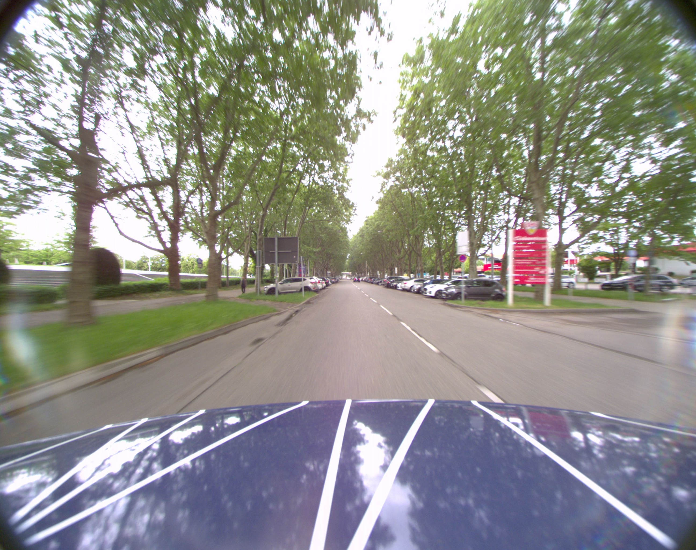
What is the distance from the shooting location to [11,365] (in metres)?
4.22

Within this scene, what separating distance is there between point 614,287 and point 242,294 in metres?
31.3

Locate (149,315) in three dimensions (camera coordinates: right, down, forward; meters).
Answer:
(-7.78, 1.49, 9.55)

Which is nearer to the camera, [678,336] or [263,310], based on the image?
[678,336]

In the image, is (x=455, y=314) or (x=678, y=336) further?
(x=455, y=314)

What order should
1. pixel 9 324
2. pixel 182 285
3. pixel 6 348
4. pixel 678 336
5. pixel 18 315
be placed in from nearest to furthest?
1. pixel 6 348
2. pixel 678 336
3. pixel 9 324
4. pixel 18 315
5. pixel 182 285

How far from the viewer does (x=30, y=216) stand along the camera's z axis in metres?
15.1

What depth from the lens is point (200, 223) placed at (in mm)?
30737

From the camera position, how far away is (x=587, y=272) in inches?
1652

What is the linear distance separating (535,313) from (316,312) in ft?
31.6

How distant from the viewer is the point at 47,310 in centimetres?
1085

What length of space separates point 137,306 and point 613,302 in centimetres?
2751

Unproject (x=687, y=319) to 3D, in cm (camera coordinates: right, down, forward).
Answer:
(1303, 160, 943)

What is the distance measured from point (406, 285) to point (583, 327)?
17.0m

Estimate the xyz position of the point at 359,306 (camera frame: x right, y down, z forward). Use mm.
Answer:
(582, 1576, 13563)

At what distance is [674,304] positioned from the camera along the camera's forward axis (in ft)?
42.9

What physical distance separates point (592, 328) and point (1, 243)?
53.5 m

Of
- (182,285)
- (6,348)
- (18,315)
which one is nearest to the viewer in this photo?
(6,348)

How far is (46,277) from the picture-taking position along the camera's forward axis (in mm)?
21020

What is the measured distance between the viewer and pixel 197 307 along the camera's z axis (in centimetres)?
1208

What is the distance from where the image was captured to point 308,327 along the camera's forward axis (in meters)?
8.22

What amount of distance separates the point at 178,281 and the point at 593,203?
3176 cm

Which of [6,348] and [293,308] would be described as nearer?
[6,348]
